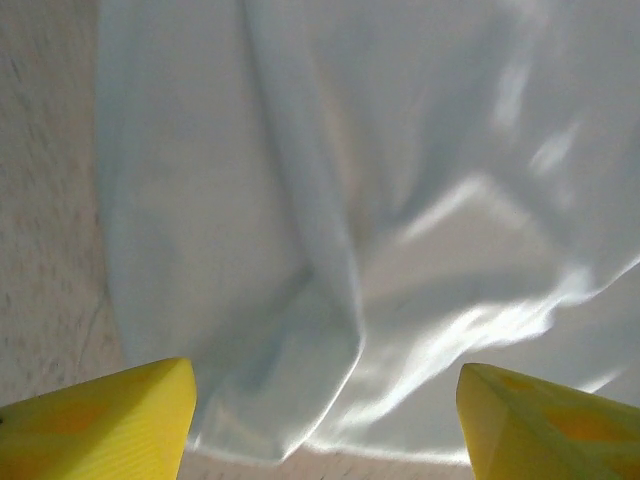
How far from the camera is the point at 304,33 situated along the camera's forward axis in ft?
0.629

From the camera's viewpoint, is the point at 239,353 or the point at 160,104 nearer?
the point at 160,104

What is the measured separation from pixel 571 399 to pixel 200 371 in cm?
17.6

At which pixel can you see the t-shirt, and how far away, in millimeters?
(330, 200), 204 millimeters

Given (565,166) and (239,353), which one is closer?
(239,353)

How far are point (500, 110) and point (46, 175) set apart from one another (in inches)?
9.21

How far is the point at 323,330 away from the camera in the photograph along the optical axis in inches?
8.34

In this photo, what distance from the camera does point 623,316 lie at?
0.245 metres

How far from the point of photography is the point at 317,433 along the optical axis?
0.215 metres

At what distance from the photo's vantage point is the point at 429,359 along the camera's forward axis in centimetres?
22.2

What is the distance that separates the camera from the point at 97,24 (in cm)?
17.6

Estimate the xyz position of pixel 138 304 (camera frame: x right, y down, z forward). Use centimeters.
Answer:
(-9.1, 3.2, 19.3)

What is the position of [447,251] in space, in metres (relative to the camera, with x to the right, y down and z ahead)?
(0.072, 0.007, 0.219)

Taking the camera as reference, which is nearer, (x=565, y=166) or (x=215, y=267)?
(x=215, y=267)

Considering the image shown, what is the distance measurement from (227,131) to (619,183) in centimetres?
23.2

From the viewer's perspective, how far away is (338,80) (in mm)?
197

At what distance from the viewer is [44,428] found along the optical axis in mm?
63

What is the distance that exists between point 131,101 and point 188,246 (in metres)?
0.073
